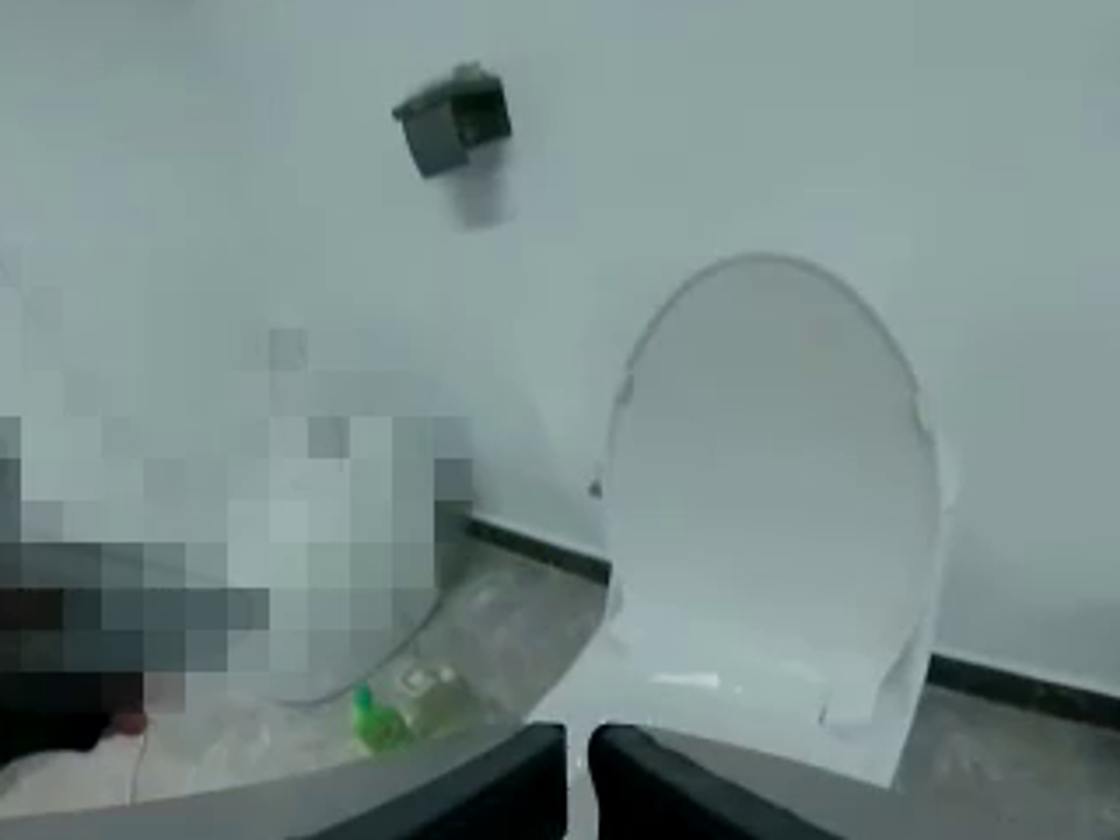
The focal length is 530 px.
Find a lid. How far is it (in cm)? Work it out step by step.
Position in the image: (768, 488)
Endpoints: (626, 385), (936, 540)
Span in the image = √((936 - 626)² + (540 - 385)²) = 347 px
True span ≈ 33.4 cm
Distance = focal length · true span / span in the image = 530 · 33.4 / 347 = 51.0 cm
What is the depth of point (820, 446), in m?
0.457
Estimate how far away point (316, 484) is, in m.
1.175
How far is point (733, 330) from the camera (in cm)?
47.1
